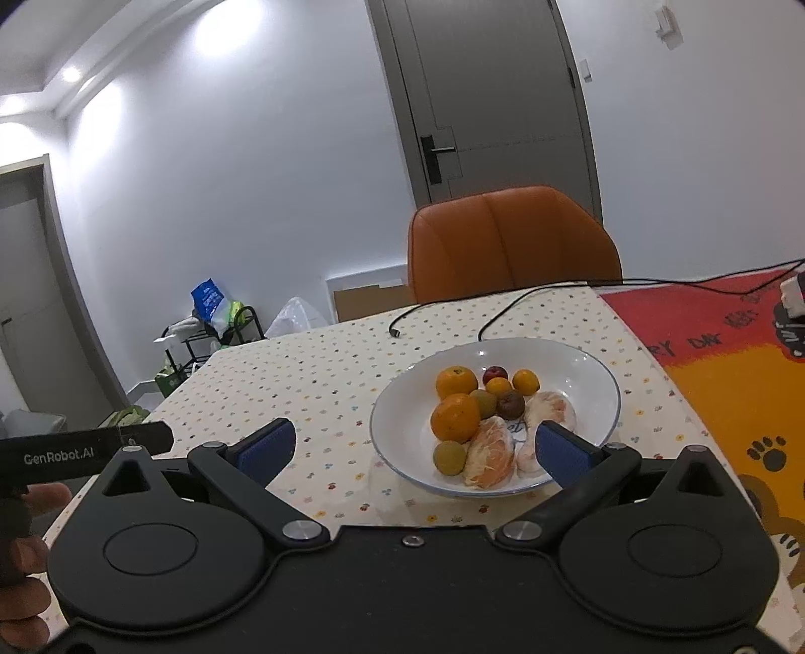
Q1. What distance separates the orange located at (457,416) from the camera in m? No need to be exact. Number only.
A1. 0.30

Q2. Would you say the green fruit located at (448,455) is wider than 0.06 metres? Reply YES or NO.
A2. NO

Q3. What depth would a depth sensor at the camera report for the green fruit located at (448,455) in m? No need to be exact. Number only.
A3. 0.27

